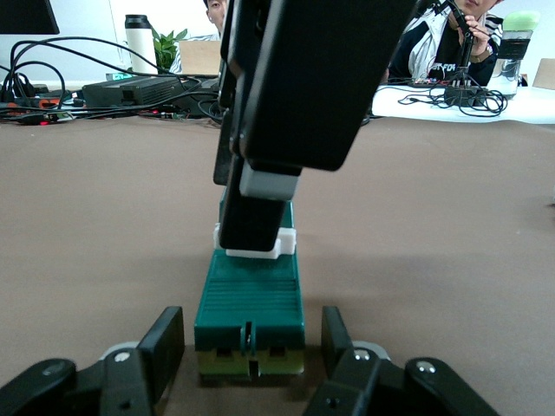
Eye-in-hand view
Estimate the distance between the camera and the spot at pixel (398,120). ~61.8 cm
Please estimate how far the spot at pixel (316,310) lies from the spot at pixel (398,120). ~53.2 cm
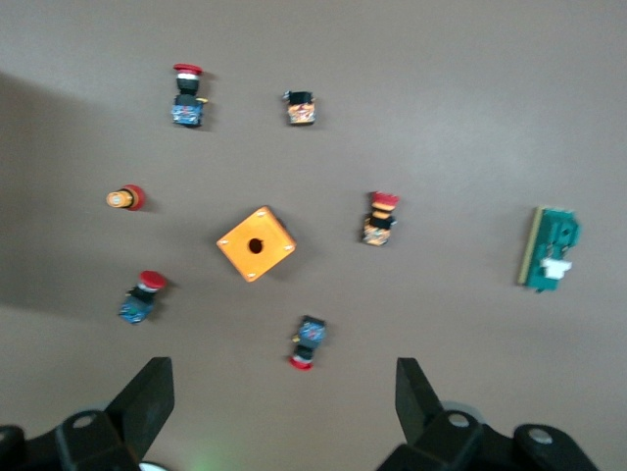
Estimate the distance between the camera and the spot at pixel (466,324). ~60.1 cm
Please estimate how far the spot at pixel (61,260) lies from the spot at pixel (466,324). ~64.3 cm
